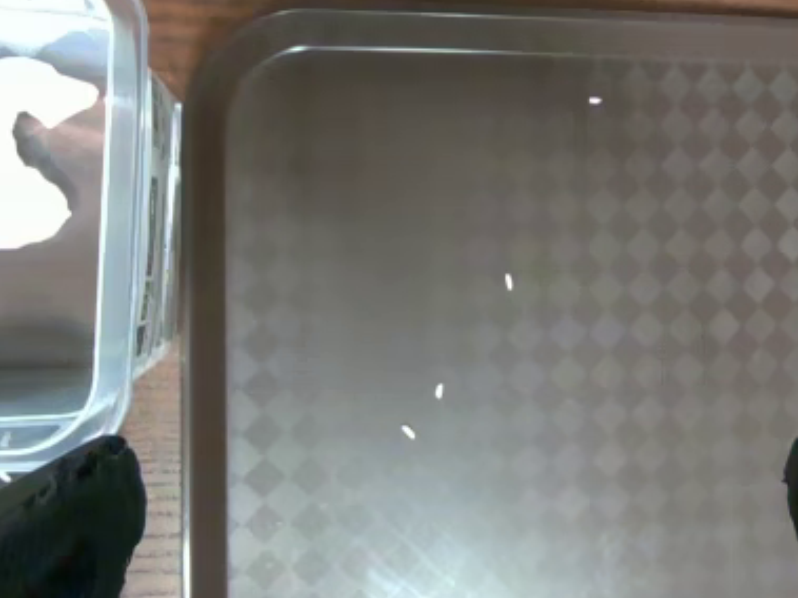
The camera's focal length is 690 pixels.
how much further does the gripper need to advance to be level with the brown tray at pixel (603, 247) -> 7 inches
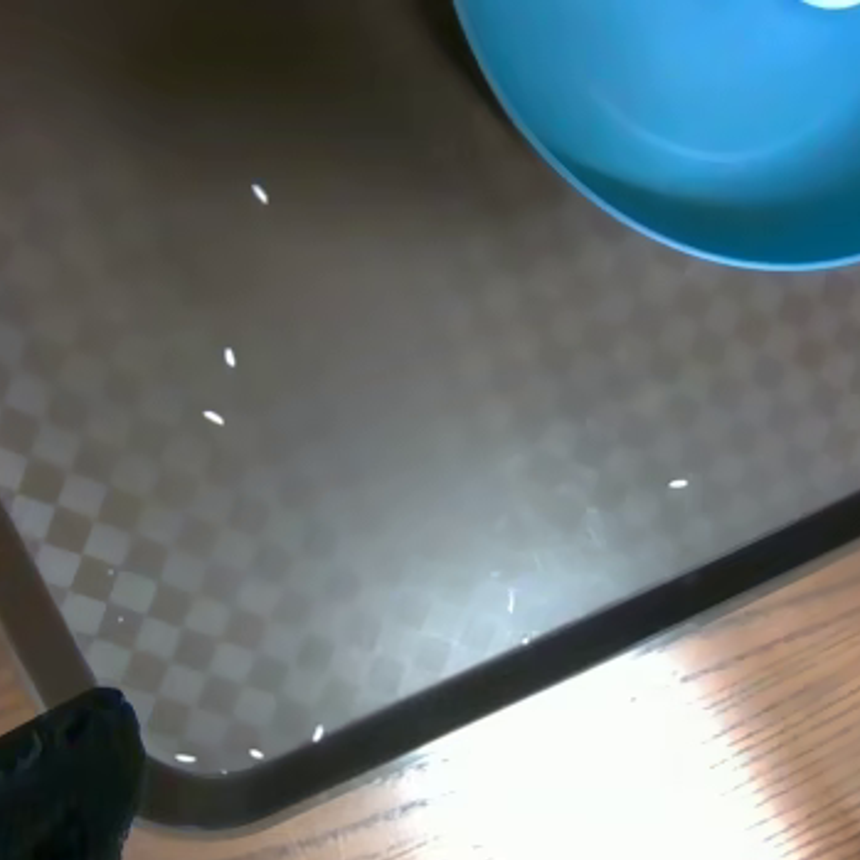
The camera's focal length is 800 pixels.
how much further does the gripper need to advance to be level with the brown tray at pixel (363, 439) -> 7 inches
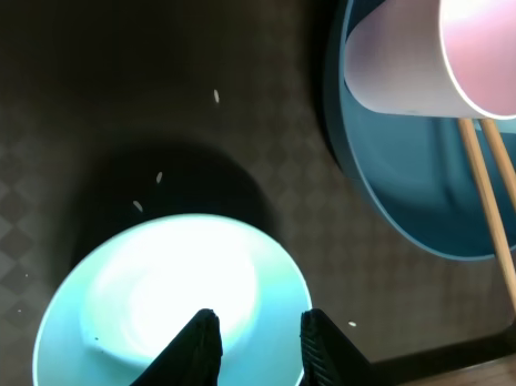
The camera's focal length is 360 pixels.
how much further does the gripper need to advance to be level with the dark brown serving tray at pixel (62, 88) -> 4 inches
